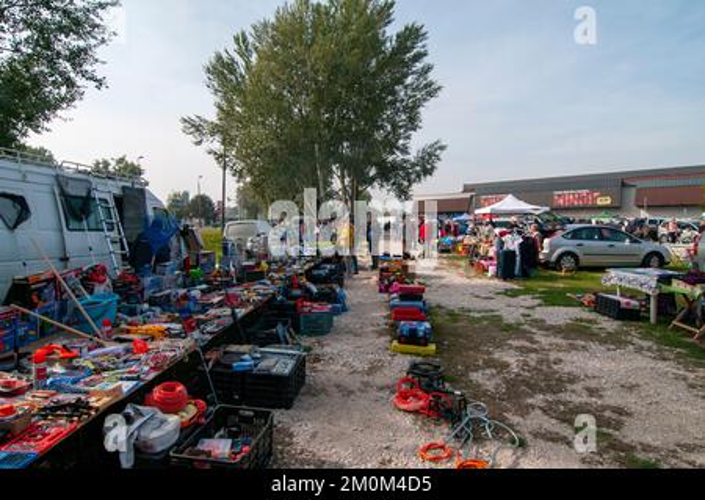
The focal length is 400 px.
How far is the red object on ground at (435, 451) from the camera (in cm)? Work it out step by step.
Edges: (418, 452), (453, 452)
Actual span ~ 30.0 cm
Span in pixels = 453 - 418 = 35 px
Distance from the camera = focal length * actual span / span in pixels = 400 * 30.0 / 35 = 342.9 cm
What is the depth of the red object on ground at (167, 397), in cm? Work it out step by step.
Edges: (145, 397), (190, 397)
Actual span ~ 36.6 cm
Span in pixels = 190 - 145 = 45 px
Distance from the camera = focal length * actual span / span in pixels = 400 * 36.6 / 45 = 325.3 cm
